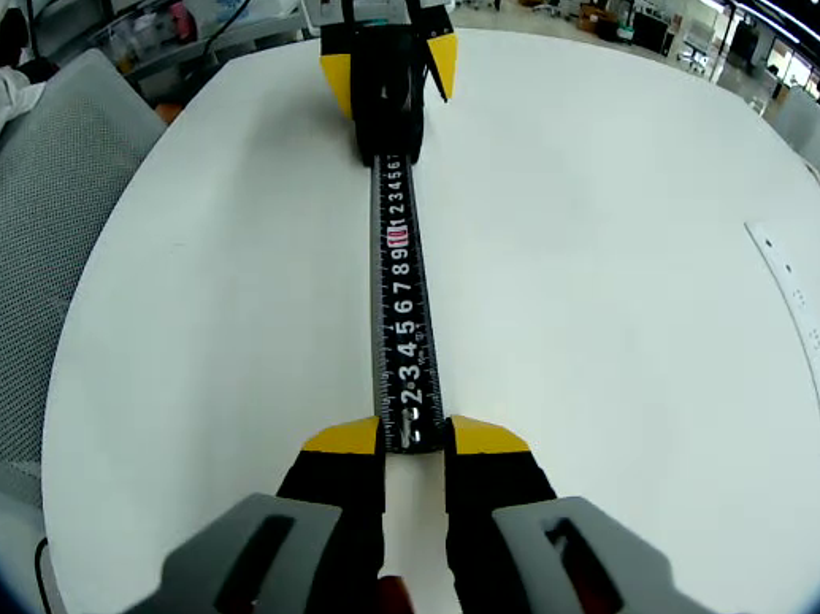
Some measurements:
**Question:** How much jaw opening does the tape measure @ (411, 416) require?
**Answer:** 23 mm

